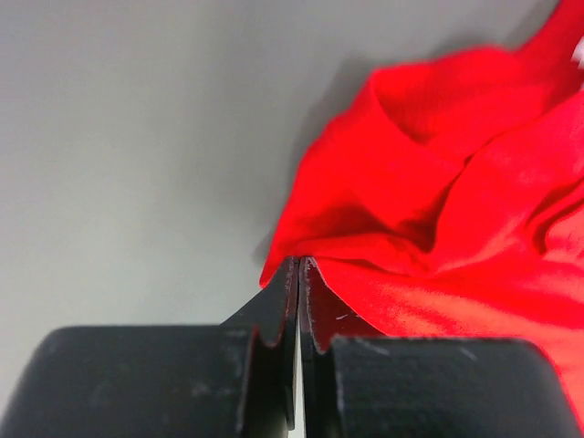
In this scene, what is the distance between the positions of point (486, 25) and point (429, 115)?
39 millimetres

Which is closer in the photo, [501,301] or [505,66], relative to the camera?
[505,66]

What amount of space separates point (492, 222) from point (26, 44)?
186mm

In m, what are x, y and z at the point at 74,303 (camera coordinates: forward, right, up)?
(0.172, -0.109, -0.041)

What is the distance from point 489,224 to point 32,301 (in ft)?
0.690

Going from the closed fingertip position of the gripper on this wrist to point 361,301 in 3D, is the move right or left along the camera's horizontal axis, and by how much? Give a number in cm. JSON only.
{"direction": "right", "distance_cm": 2.8}

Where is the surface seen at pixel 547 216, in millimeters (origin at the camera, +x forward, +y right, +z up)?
(147, 105, 1)

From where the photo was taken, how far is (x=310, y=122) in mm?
143

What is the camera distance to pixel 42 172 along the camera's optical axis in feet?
0.474

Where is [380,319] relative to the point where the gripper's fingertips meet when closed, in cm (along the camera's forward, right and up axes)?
(1.4, 3.8, -2.7)

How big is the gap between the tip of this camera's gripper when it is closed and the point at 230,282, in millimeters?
43

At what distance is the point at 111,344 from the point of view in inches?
1.31

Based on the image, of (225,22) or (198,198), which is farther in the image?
(198,198)

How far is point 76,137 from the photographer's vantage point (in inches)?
5.49

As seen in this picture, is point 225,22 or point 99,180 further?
point 99,180

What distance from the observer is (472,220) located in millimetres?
142

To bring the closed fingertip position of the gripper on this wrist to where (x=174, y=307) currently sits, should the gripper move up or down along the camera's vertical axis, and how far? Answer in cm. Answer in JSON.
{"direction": "down", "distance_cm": 2.5}

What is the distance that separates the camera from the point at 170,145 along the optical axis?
0.470 feet

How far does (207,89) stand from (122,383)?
12.4 cm

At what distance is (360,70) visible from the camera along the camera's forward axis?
0.446ft

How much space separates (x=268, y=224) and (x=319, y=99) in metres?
0.059

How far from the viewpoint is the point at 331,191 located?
14.8cm

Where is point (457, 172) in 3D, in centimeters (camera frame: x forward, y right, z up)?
(13.9, 6.3, 1.8)

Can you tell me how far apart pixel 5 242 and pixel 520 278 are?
23.1 centimetres

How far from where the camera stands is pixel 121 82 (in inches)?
5.21
